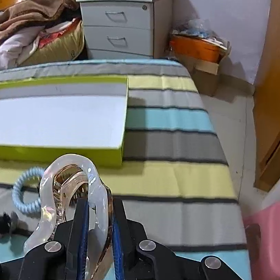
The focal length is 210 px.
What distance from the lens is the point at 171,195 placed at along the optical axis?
213 millimetres

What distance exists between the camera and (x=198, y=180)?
22.8 centimetres

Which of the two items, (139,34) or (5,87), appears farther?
(139,34)

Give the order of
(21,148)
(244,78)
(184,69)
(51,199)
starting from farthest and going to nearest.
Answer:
(244,78), (184,69), (21,148), (51,199)

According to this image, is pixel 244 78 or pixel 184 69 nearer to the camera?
pixel 184 69

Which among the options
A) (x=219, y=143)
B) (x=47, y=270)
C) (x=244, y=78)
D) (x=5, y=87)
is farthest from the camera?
(x=244, y=78)

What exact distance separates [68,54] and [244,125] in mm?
1017

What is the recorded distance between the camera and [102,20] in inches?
37.09

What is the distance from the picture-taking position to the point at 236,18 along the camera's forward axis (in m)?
1.070

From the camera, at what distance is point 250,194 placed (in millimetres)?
789

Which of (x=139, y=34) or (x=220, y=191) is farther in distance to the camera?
(x=139, y=34)

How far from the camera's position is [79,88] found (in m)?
0.327

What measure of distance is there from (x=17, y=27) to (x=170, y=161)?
94.9 cm

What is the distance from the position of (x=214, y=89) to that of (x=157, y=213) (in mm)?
1179

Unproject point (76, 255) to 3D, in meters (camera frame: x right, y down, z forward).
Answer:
(-0.021, 0.041, 0.065)

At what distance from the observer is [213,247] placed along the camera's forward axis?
174mm

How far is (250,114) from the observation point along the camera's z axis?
1.172 metres

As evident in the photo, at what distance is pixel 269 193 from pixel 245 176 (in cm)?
15.2

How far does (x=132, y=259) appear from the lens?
67 mm

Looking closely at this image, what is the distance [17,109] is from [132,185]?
0.232 meters

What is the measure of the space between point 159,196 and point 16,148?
16.7 centimetres

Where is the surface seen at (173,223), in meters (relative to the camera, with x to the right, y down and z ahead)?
(0.034, 0.079, 0.191)

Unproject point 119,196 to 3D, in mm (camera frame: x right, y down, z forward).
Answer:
(-20, 57, 209)
